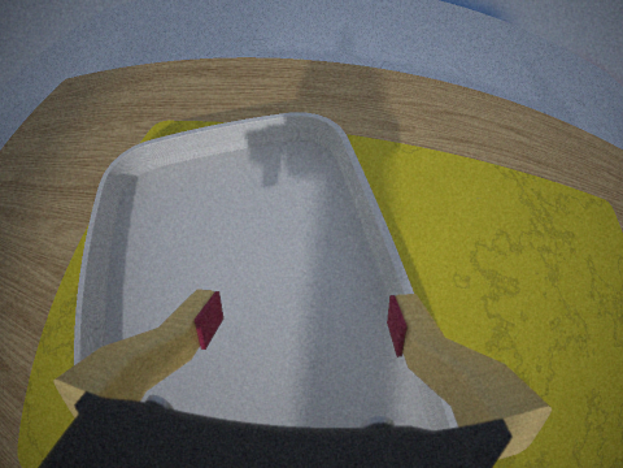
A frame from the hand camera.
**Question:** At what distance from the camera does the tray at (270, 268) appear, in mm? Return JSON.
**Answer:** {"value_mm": 180}

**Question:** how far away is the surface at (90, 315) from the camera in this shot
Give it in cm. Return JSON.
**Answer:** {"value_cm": 14.1}

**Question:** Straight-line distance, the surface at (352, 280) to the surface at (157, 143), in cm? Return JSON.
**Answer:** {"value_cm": 17.8}

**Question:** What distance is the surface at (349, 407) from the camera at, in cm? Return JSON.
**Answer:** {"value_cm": 13.7}

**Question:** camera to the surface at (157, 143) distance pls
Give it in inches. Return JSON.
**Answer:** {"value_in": 8.1}

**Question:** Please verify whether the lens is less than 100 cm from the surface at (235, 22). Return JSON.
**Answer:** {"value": false}

